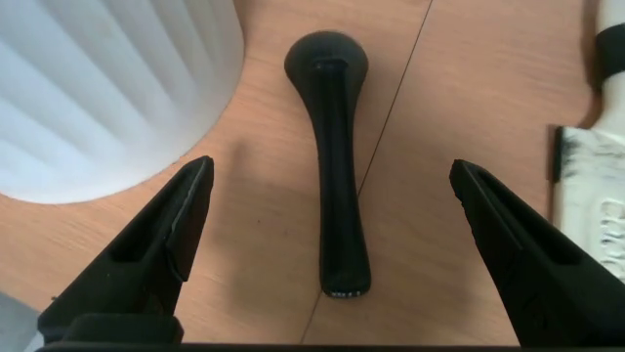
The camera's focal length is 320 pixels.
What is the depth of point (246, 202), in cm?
16.4
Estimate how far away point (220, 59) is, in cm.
16.6
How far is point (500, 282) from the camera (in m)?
0.10
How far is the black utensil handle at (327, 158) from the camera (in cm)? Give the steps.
Actual size ≈ 13.9 cm
Edges: (325, 32), (330, 295)
Size in the image = √((330 − 325)² + (295 − 32)²) = 263 px
Distance from the camera = focal length × actual size / size in the image = 320 × 13.9 / 263 = 16.9 cm
